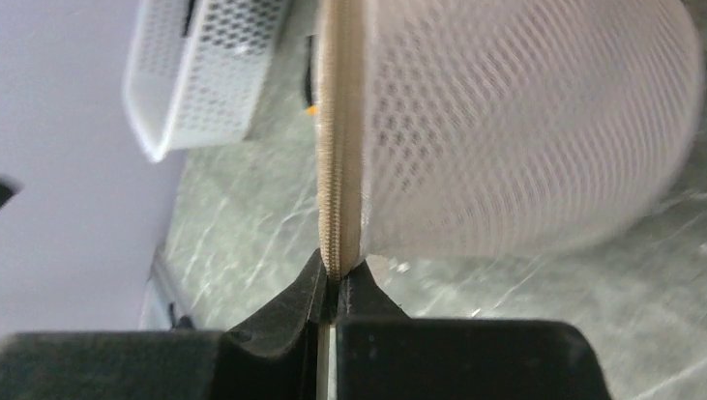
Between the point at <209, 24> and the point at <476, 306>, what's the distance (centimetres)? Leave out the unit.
35.5
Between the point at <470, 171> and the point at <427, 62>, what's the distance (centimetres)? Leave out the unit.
3.2
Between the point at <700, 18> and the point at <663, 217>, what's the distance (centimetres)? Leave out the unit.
9.2
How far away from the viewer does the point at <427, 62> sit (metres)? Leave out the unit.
0.114
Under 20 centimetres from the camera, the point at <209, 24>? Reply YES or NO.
NO
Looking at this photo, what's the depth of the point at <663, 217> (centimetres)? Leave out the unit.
19.1
